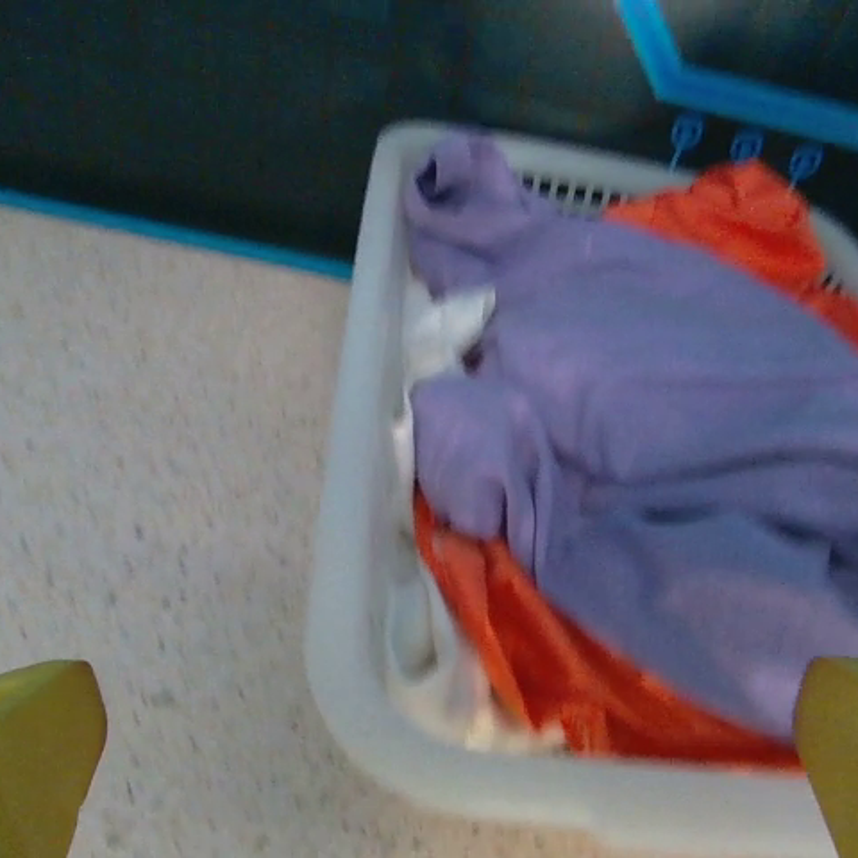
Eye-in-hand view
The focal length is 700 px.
Prompt: Should the camera swing right or left to carry the orange-red t-shirt at 748,224 away from the centre of the view?
Response: left

Prompt: In a left-right mirrored copy of this photo, which side shows the orange-red t-shirt at 748,224, left or right?
Response: left

